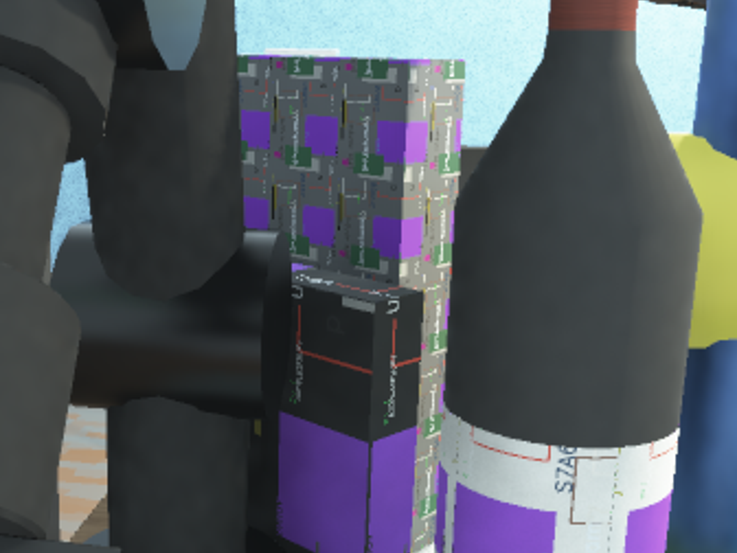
Prompt: Distance between the bottle seen at 560,431 and the box seen at 343,444 please
Answer in mm.
Response: approximately 179 millimeters

Prompt: What's the distance to the bottle seen at 560,431 from the camera position? Answer in mm.
Response: approximately 372 millimeters

Prompt: In this photo, does the box seen at 343,444 lie less than 200 millimeters from the point the shot was taken from?
Response: no

Prompt: what is distance of the spot at 683,503 to the camera
Answer in mm.
Response: approximately 537 millimeters

Prompt: What's the z-distance of the spot at 553,268 from the camera? Answer in mm.
Response: approximately 361 millimeters

Prompt: How far does the spot at 586,545 sit from the spot at 553,268? Answer in mm.
Response: approximately 100 millimeters

